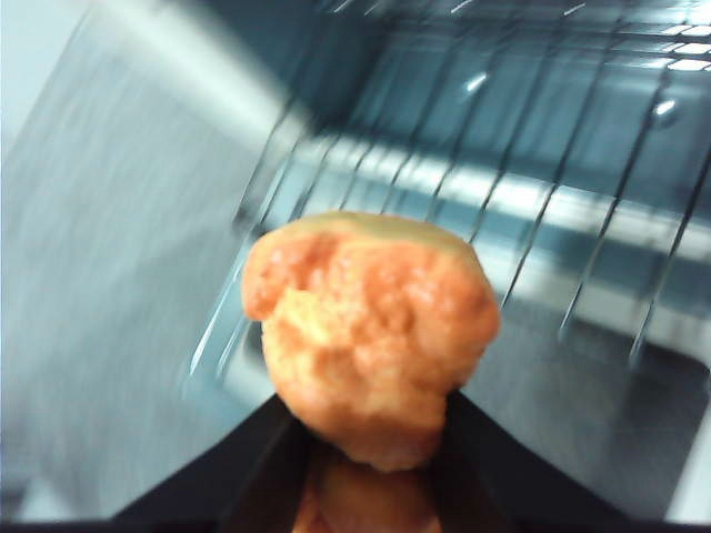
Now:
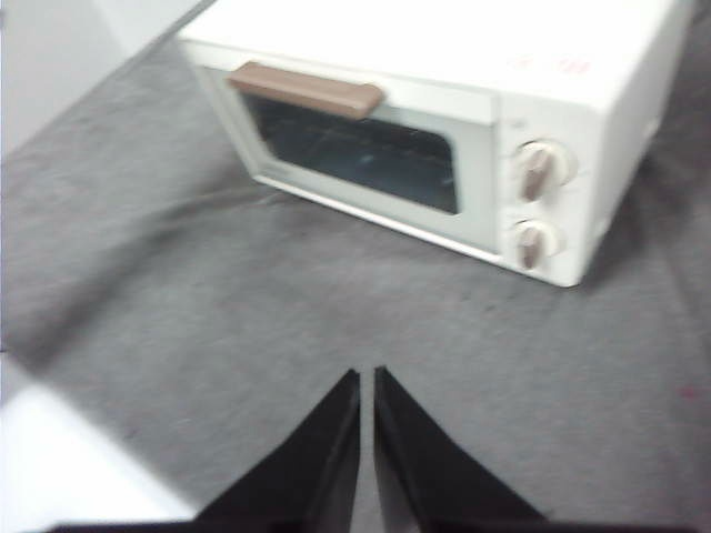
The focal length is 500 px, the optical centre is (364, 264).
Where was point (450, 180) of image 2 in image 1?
out of view
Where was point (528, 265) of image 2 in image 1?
out of view
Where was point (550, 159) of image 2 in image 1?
out of view
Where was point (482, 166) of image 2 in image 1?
out of view
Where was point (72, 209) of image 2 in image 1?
[75, 254]
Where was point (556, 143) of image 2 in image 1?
out of view
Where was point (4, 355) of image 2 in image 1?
[45, 490]
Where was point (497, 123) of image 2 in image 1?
out of view
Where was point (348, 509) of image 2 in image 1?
on the gripper
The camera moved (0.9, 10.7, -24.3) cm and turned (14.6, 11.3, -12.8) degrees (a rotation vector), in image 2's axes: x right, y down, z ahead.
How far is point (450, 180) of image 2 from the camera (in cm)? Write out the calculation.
Same point in image 1: out of view, so can't triangulate
Depth by eye: about 40.0 cm
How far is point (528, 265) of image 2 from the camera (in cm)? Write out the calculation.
Same point in image 1: out of view, so can't triangulate
Depth by eye: about 37.9 cm
